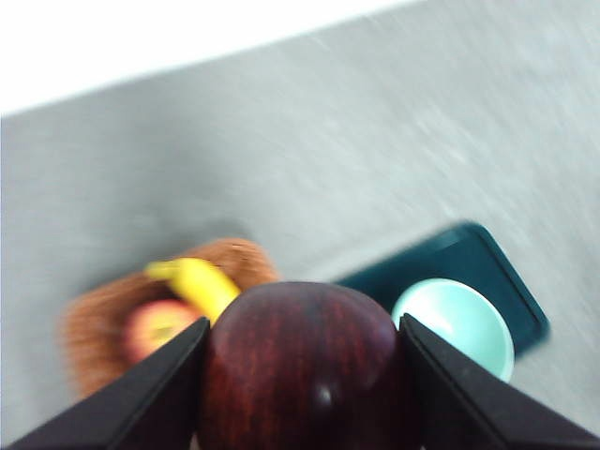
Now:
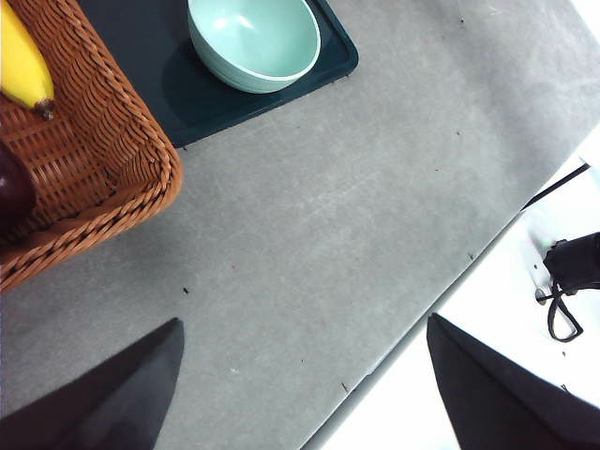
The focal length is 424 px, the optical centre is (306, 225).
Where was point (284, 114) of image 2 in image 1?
hidden
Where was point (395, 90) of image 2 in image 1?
[588, 360]
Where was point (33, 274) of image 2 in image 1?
out of view
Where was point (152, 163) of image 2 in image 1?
out of view
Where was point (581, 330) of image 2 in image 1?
out of view
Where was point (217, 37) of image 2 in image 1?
hidden
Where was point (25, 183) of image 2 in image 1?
out of view
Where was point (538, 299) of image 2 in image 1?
out of view
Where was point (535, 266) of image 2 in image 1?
out of view
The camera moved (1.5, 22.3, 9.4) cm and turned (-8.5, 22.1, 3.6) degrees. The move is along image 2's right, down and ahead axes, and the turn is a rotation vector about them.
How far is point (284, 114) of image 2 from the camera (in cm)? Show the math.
Same point in image 1: hidden, so can't triangulate
Depth ~ 42.8 cm
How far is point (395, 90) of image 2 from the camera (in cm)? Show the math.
Same point in image 1: (588, 360)
Lens distortion: small
Corrected for the turn = (588, 360) rotated by (8.5, -22.1, -3.6) degrees = (392, 268)
Shift in y = 268 - 90 = 178 px
Pixels from centre = 268 - 225 = 43 px
Depth = (focal length * move down - pixels from centre * move ahead) / shift = (424 * 22.3 - 43 * 9.4) / 178 = (9455.2 - 404.2) / 178 = 9051 / 178 = 50.8 cm
